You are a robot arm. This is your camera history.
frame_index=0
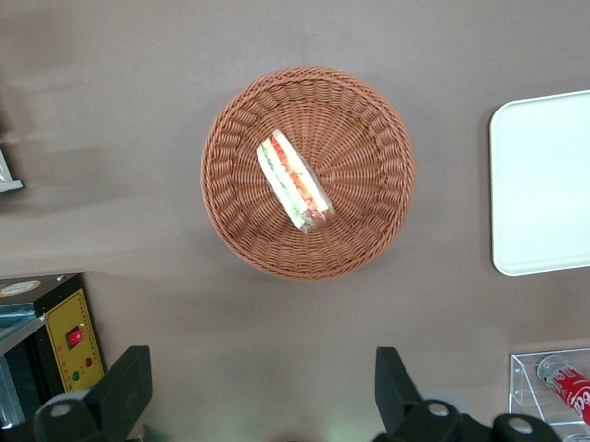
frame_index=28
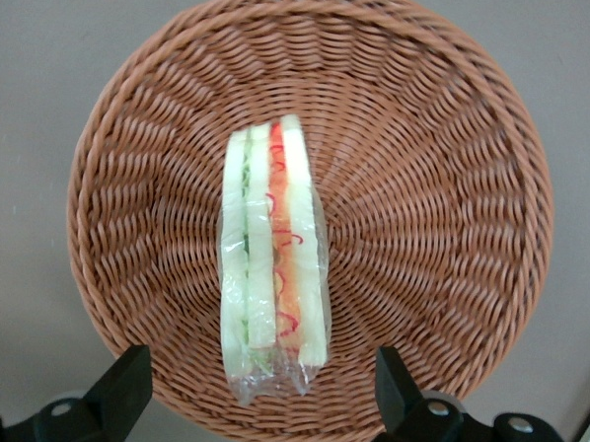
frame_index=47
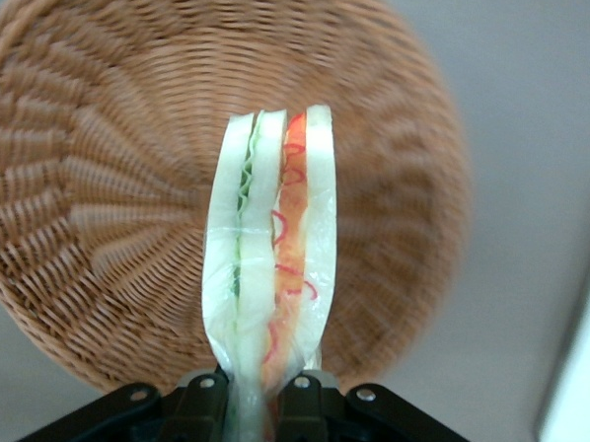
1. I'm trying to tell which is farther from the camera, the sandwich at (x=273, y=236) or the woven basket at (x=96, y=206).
woven basket
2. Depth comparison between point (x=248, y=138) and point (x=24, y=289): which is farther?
point (x=24, y=289)
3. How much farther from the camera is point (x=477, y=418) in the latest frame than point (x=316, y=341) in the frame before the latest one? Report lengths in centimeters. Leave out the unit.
14.6
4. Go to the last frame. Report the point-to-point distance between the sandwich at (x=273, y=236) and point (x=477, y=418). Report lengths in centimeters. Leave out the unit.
28.9
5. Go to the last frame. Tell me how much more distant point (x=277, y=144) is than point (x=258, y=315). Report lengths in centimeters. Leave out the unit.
2.0
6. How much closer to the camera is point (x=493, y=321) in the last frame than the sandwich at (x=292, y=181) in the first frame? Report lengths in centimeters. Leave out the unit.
19.5
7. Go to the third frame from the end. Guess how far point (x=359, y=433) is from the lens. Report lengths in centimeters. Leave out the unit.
67.5
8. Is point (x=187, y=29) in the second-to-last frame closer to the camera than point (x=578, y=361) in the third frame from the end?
Yes.
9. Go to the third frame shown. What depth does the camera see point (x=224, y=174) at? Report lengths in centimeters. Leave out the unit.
14.1
